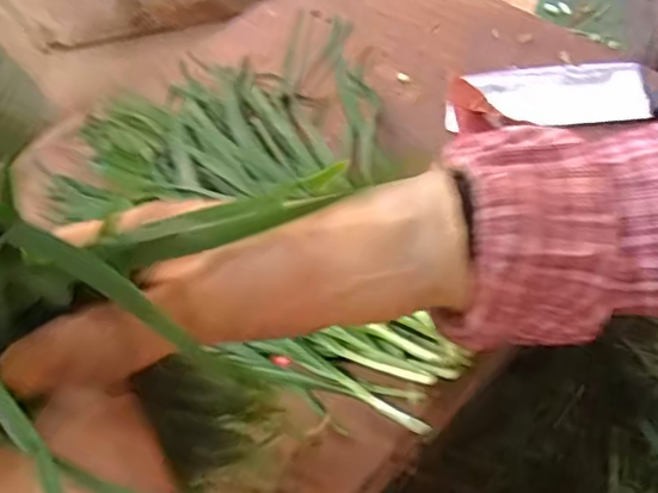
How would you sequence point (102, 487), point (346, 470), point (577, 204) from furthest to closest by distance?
1. point (346, 470)
2. point (577, 204)
3. point (102, 487)

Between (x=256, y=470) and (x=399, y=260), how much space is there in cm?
23.6

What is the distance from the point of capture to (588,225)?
262mm

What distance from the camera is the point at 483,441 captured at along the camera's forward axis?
0.673m

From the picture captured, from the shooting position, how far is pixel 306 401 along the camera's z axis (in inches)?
19.74

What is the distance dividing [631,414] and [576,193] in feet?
1.475

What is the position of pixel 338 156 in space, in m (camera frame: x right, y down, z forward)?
(0.010, -0.079, 0.592)

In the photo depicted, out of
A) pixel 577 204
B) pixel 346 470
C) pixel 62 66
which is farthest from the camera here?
pixel 62 66

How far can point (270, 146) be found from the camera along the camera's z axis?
58.1 centimetres

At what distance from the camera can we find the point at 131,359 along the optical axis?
239mm

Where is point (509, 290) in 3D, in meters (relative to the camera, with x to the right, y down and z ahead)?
(0.073, 0.018, 0.269)

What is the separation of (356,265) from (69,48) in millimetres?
1296

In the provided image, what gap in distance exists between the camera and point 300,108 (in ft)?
2.095

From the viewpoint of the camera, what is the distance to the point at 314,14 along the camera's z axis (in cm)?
70.6

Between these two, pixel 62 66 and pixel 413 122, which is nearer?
pixel 413 122

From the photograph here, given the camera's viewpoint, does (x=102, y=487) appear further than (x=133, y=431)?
No

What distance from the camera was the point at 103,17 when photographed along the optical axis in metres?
1.361

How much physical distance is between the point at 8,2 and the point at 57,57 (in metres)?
0.132

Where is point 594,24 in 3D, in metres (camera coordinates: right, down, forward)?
(0.262, -0.220, 0.619)

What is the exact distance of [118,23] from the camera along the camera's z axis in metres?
1.362

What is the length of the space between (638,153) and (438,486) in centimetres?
48.2

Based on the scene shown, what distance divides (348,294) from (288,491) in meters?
0.222

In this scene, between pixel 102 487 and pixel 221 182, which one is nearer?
pixel 102 487
